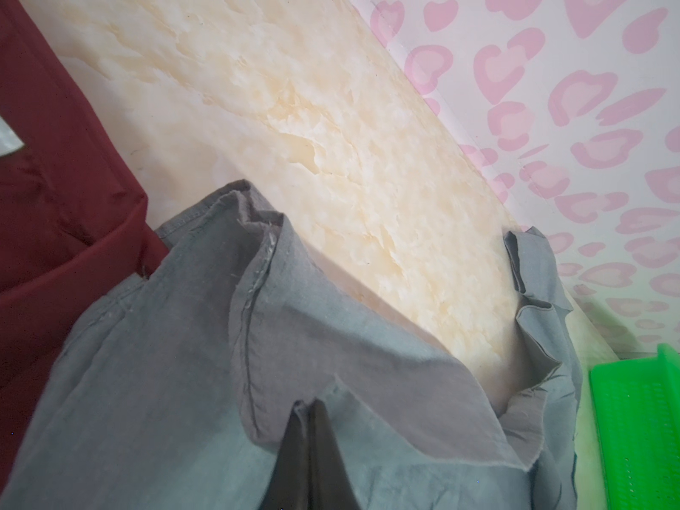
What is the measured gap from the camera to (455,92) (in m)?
0.42

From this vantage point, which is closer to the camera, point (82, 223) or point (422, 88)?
point (82, 223)

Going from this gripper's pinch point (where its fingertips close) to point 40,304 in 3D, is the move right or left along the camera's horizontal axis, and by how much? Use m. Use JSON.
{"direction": "left", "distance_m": 0.091}

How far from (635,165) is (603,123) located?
0.262 feet

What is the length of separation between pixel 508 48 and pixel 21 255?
1.591ft

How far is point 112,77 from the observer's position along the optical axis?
155mm

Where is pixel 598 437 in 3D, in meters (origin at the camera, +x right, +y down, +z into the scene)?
(0.412, 0.274, 0.513)

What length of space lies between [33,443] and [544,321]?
532mm

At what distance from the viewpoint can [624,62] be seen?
355 millimetres

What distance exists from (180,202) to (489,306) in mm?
372

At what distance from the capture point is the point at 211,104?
19.4cm

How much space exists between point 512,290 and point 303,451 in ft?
1.47

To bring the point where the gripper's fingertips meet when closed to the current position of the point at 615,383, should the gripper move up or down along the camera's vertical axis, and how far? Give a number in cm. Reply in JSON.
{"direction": "down", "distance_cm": 14.3}

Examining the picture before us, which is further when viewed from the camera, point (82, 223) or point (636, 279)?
point (636, 279)

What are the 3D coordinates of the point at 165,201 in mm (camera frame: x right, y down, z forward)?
(-105, -30, 160)

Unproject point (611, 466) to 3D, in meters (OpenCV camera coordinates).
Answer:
(0.408, 0.299, 0.486)

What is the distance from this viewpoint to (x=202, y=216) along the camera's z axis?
6.21 inches

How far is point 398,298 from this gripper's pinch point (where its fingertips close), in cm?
19.4

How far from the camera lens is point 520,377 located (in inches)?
15.61

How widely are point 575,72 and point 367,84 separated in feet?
0.82

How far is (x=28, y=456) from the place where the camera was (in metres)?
0.09

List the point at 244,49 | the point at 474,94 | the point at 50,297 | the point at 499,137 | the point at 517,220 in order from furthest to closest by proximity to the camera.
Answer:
the point at 517,220, the point at 499,137, the point at 474,94, the point at 244,49, the point at 50,297

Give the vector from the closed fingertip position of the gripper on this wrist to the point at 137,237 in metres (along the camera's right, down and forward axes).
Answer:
(-0.076, -0.058, 0.021)

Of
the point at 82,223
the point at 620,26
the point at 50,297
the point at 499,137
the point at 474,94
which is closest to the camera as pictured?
the point at 50,297

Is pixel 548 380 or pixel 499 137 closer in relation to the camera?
pixel 548 380

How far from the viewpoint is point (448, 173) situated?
396 mm

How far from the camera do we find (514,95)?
406 mm
